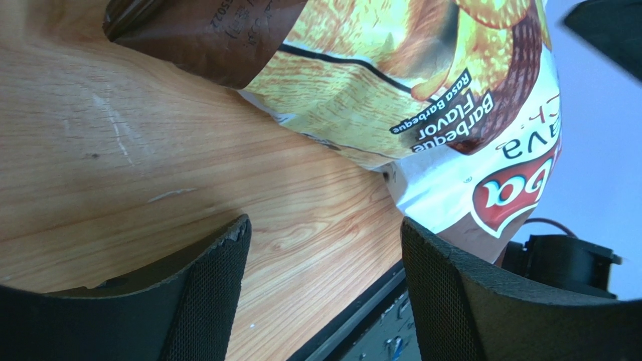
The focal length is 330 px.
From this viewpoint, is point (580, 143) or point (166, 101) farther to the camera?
point (580, 143)

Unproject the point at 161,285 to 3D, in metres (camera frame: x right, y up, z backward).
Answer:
(-0.037, -0.023, -0.074)

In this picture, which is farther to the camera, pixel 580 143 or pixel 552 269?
pixel 580 143

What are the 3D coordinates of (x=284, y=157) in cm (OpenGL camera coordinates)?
(-2.1, 1.3, -16.6)

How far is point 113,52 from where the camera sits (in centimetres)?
10.1

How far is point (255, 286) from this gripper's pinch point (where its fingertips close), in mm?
50

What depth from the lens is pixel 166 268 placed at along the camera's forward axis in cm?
8.6

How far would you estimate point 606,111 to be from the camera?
1.809ft

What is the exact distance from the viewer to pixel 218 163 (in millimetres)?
137

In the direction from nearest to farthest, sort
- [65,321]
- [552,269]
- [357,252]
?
[65,321]
[357,252]
[552,269]

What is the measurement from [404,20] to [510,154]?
0.099 metres

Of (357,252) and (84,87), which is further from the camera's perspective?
(357,252)

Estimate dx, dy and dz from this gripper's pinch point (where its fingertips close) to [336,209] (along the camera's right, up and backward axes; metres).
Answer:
(0.008, 0.002, -0.059)

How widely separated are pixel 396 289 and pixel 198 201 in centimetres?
23.0

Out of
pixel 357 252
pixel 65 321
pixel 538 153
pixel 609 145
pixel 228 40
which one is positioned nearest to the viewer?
pixel 65 321

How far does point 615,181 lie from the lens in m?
0.578

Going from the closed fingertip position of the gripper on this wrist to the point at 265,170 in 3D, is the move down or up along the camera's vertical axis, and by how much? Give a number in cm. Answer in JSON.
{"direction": "up", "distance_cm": 2.5}

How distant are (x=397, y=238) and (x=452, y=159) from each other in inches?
5.49

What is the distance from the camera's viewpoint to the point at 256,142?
0.150m

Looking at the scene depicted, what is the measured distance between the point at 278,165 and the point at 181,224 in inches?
2.17

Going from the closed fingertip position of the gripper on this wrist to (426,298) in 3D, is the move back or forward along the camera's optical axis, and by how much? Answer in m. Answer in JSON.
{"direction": "back", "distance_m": 0.038}

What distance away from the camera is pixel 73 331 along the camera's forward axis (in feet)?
0.162

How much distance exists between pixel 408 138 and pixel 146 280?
10.6cm

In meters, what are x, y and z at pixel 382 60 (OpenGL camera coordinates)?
(0.018, 0.040, -0.105)

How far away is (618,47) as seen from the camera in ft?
0.509

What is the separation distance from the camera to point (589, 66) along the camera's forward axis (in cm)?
54.5
